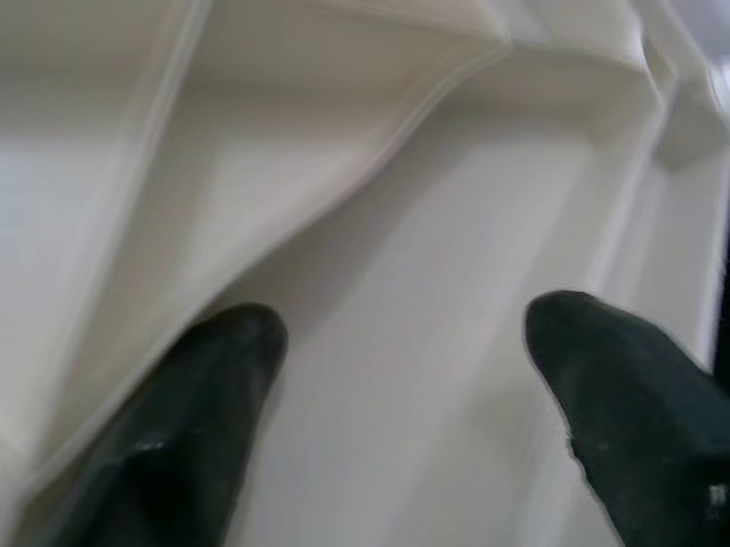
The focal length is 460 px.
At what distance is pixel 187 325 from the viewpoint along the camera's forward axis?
75 millimetres

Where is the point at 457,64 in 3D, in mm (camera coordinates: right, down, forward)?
(22, -48, 109)

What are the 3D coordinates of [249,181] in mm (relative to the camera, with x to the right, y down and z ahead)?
(-23, -17, 93)

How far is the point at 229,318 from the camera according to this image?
0.077m

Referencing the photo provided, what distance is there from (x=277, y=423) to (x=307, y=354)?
0.015 m

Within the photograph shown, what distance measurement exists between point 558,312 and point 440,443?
0.044 metres

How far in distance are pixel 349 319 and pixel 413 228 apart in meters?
0.032

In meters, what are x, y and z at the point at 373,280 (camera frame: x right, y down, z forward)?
(0.002, 0.003, 0.116)

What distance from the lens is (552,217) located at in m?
0.162

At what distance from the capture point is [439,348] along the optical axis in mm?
115

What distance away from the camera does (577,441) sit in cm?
8.3

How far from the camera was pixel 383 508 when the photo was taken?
99 mm

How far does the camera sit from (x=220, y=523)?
0.068 meters

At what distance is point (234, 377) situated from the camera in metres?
0.070

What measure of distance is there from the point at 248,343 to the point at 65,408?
0.026 metres

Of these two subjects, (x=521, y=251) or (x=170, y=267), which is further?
(x=521, y=251)

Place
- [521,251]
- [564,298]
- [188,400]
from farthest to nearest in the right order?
[521,251], [564,298], [188,400]

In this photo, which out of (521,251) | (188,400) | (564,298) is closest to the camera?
(188,400)

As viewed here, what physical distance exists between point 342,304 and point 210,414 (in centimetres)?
5.1

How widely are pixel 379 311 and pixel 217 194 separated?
1.88 inches

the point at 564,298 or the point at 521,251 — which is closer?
the point at 564,298

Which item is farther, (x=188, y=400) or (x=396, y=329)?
(x=396, y=329)

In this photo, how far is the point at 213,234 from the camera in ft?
0.280
